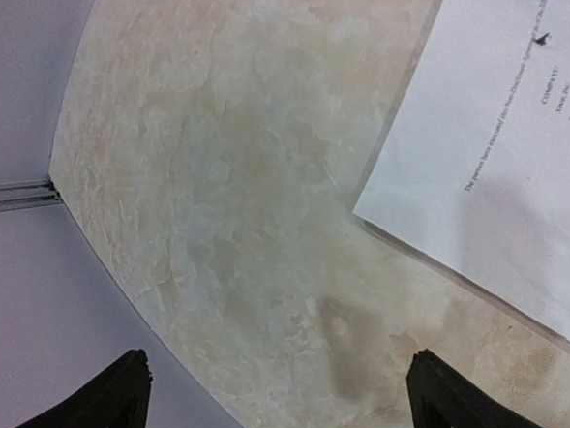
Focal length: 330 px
From the lens, pixel (376,369) is about 0.19 m away.
From the lens, pixel (501,385) is about 0.15 m away.
From the lens, pixel (179,77) is about 0.24 m away.
From the lens, pixel (510,114) is about 0.13 m away.
From the lens, pixel (405,318) is about 0.17 m away.
From the lens, pixel (425,49) is about 0.15 m away.
Pixel (431,93) has a depth from the camera of 0.15 m.
